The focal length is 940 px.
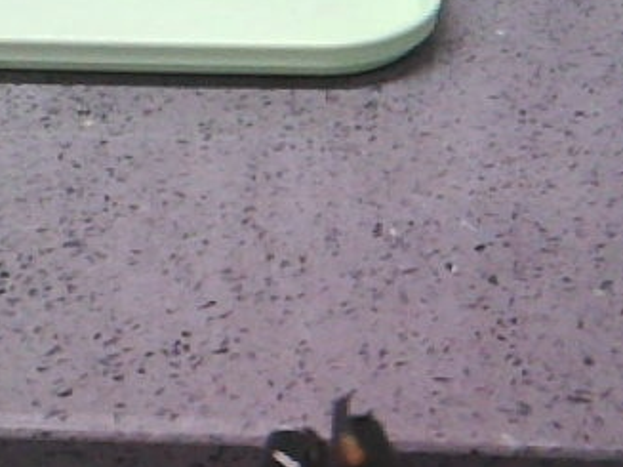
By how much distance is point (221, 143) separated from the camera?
0.247 m

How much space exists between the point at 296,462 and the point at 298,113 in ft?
0.551

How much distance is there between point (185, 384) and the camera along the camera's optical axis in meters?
0.180

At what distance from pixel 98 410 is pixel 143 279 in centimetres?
3.8

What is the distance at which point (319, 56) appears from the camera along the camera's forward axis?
0.860ft

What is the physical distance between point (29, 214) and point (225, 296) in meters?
0.058

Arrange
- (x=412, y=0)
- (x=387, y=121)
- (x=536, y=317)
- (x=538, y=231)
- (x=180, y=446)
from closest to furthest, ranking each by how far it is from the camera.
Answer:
(x=180, y=446) < (x=536, y=317) < (x=538, y=231) < (x=387, y=121) < (x=412, y=0)

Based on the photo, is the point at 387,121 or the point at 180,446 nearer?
the point at 180,446

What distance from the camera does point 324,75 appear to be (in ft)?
0.900

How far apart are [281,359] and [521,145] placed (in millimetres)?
96

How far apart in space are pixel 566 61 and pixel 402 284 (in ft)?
0.369

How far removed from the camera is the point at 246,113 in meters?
0.259

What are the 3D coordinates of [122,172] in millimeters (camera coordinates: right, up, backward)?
(-48, 15, -238)

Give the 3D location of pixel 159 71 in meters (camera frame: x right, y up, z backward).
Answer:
(-0.045, 0.048, -0.278)

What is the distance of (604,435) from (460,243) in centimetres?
5.9

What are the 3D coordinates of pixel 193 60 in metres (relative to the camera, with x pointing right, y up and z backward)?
(-0.033, 0.049, -0.266)

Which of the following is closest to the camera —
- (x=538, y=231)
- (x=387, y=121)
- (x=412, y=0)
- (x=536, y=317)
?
(x=536, y=317)

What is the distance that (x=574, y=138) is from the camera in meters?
0.245

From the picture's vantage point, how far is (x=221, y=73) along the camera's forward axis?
0.270 metres

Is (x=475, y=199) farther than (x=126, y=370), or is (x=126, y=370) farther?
(x=475, y=199)

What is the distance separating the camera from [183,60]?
267 millimetres

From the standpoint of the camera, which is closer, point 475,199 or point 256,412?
point 256,412

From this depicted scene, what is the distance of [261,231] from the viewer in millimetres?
217
